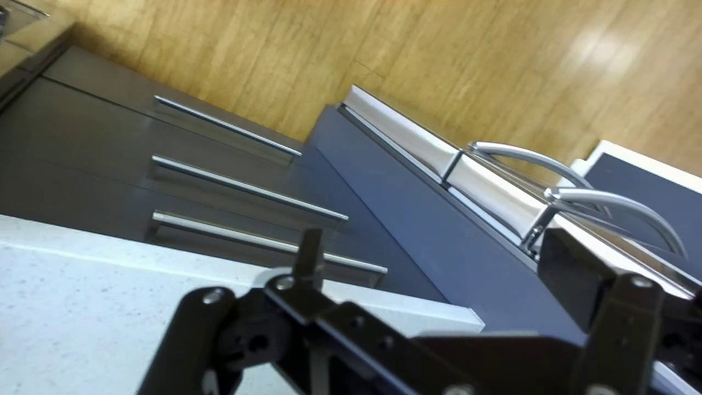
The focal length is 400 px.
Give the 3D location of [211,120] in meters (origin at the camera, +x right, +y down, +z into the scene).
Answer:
(-0.331, -0.183, 0.936)

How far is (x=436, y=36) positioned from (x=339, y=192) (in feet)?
2.295

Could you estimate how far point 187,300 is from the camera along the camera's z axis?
108 mm

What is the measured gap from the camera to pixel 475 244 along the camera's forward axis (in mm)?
692

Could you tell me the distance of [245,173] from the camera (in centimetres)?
76.1

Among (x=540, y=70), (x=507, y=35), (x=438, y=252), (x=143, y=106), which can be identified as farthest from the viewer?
(x=540, y=70)

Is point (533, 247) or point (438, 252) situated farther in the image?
point (438, 252)

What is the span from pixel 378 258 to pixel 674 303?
22.77 inches

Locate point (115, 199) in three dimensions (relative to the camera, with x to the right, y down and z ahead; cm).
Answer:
(-27.9, 0.0, 47.2)

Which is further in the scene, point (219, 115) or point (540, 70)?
point (540, 70)

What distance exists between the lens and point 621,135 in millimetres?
1790

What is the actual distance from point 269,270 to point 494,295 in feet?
1.219

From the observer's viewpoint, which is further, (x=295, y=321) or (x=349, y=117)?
(x=349, y=117)

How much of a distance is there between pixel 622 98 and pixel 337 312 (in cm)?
200.4

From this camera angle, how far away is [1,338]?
335mm

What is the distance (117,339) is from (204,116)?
2.123ft

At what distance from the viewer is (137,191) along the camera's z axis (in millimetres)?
514

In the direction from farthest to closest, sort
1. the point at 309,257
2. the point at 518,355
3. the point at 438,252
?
the point at 438,252 > the point at 309,257 > the point at 518,355

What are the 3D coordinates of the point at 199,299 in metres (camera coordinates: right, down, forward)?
(-0.041, 0.026, 0.106)

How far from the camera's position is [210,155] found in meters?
0.751

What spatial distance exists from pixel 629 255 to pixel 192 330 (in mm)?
598

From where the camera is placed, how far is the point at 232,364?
0.112m

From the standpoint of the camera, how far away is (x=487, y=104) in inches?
58.46
